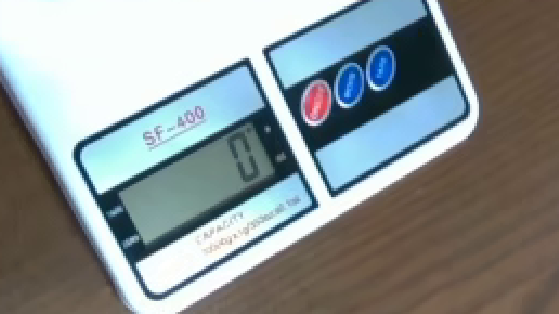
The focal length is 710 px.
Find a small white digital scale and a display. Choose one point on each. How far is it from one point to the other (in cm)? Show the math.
Small white digital scale: pixel (241, 100), depth ~ 23.2 cm
Display: pixel (222, 169), depth ~ 23.0 cm
Difference across the image ~ 2.4 cm
Depth difference = 23.2 - 23.0 = 0.2 cm
Distance = sqrt(difference across the image**2 + depth difference**2) = sqrt(2.4**2 + 0.2**2) = 2.4 cm
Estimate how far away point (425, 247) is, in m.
0.267
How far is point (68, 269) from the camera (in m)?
0.233
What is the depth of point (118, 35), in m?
0.220
